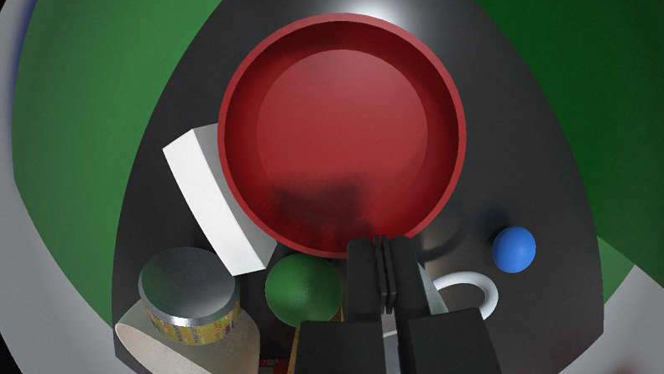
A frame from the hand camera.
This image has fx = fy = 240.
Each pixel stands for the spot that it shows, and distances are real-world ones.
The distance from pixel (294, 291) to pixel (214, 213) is 7cm.
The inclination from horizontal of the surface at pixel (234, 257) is 0 degrees.
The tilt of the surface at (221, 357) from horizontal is 87 degrees.
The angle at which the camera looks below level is 69 degrees.
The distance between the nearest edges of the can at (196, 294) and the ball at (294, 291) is 2cm.
